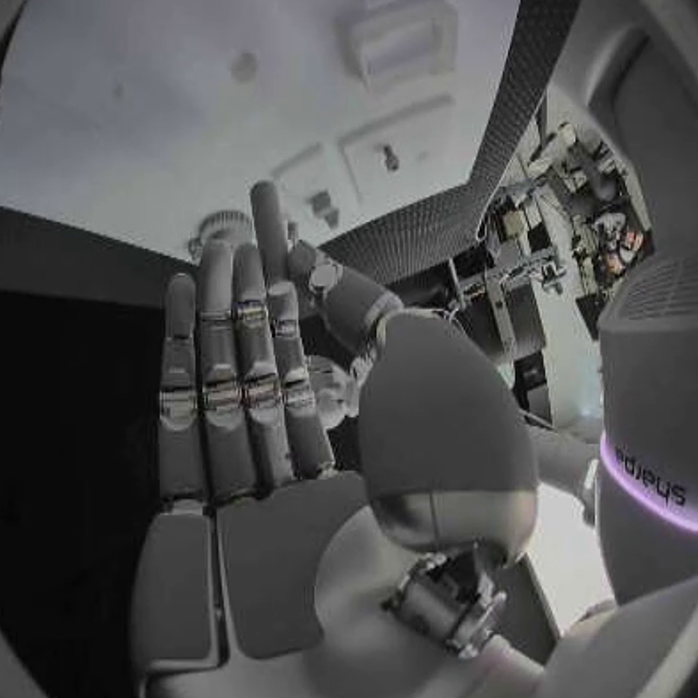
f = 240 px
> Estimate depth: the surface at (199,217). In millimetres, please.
203 mm
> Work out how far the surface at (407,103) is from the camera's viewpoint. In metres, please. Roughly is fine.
0.16 m
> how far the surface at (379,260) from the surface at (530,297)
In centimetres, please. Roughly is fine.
131 cm
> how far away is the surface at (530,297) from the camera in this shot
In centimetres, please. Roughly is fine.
126 cm
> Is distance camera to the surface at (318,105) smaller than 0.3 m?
yes
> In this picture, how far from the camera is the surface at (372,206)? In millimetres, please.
309 mm
